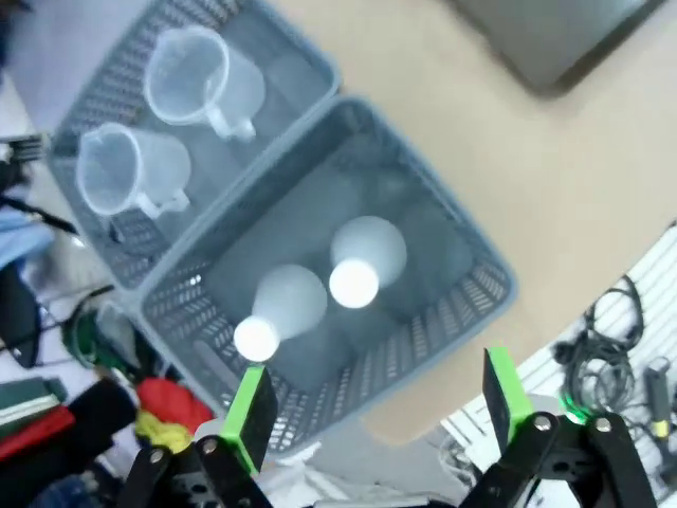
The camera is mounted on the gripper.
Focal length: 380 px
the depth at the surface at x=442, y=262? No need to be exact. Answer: 0.42 m
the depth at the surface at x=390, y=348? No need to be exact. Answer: 0.41 m
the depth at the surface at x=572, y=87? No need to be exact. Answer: 0.34 m
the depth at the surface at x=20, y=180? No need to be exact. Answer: 1.51 m
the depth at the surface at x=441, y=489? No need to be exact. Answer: 1.46 m
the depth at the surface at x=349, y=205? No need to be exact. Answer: 0.42 m
